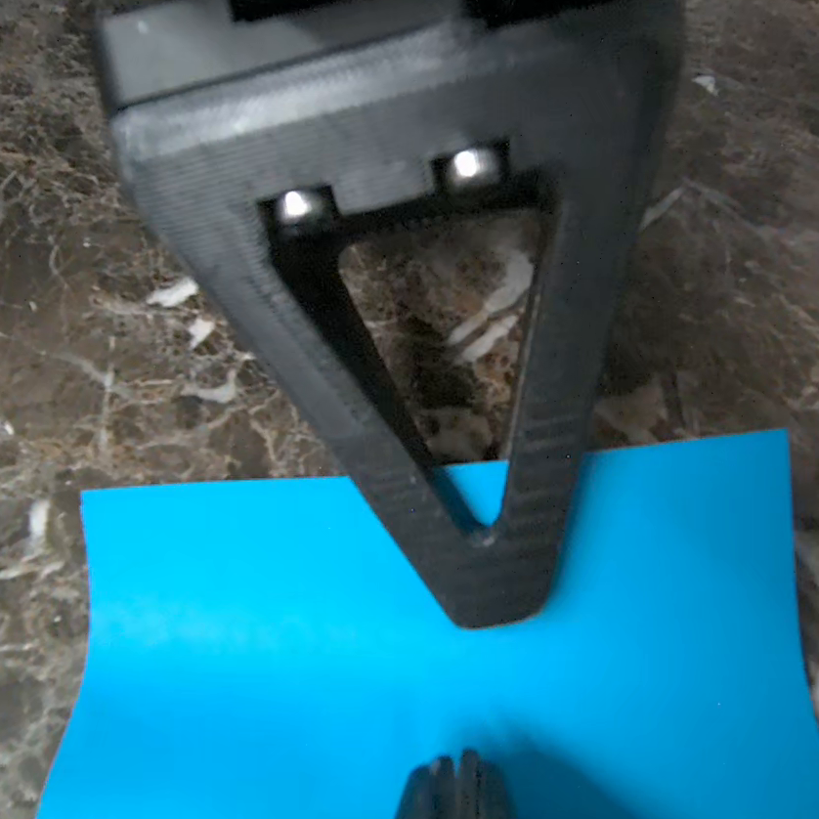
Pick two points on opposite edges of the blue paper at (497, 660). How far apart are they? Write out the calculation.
Real span ≈ 11.4 cm
Edge pixels: (82, 685), (800, 643)
Apparent span = √((800 - 82)² + (685 - 643)²) = 719 px
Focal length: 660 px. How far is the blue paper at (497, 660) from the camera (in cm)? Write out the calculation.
Distance from the camera = focal length × real span / apparent span = 660 × 11.4 / 719 = 10.5 cm
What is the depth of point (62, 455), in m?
0.14
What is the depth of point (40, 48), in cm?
21.2
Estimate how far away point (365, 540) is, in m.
0.10
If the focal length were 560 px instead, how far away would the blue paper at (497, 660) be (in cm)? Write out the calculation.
Distance from the camera = focal length × real span / apparent span = 560 × 11.4 / 719 = 8.9 cm
